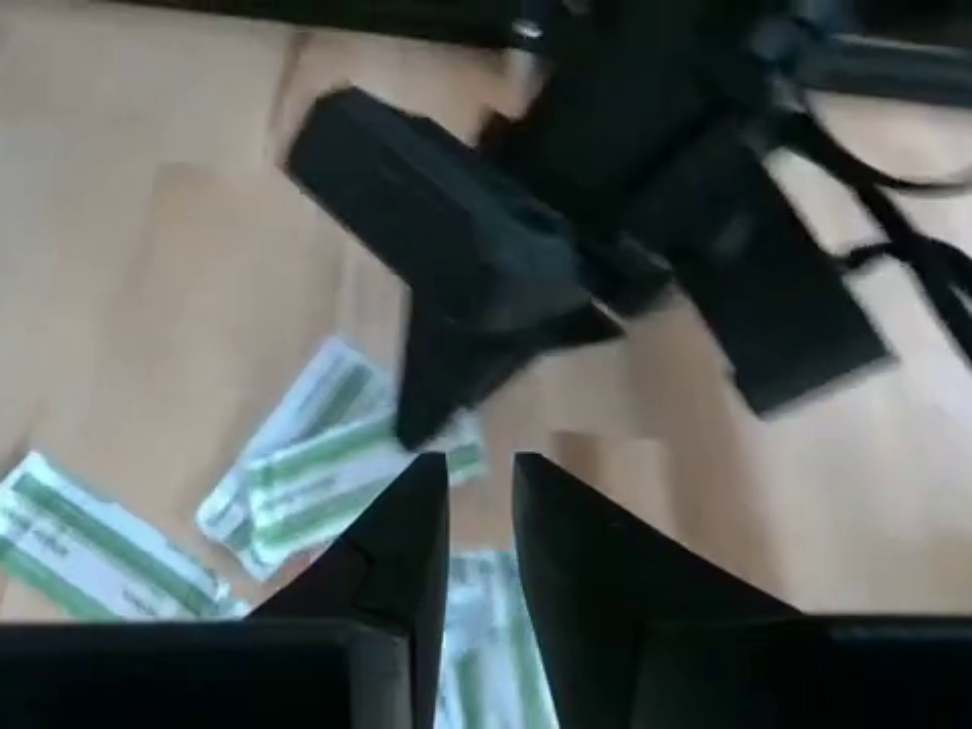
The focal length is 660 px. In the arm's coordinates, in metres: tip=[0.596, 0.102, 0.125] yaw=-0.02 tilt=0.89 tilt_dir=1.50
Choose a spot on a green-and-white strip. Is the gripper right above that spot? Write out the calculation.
Green-and-white strip: at (59, 535)
Going straight down, the gripper lands at: (429, 611)
Offset right in the image: about -0.123 m
Offset up in the image: about 0.020 m
Image right, in the arm's axes = (cos(yaw), sin(yaw)) = (cos(-0.02), sin(-0.02)) = (1.000, -0.020)
Image up, in the arm's axes = (-sin(yaw), cos(yaw)) = (0.020, 1.000)
Move = offset right * image right + offset up * image up = -0.123 * (1.000, -0.020) + 0.020 * (0.020, 1.000) = (-0.123, 0.022) m
New position = tip + move = (0.596, 0.102) + (-0.123, 0.022) = (0.473, 0.124) m
Distance to move = sqrt((-0.123)^2 + 0.022^2) = 0.125 m
Lined up (within 0.02 m)? 0.125 >= 0.02, so no
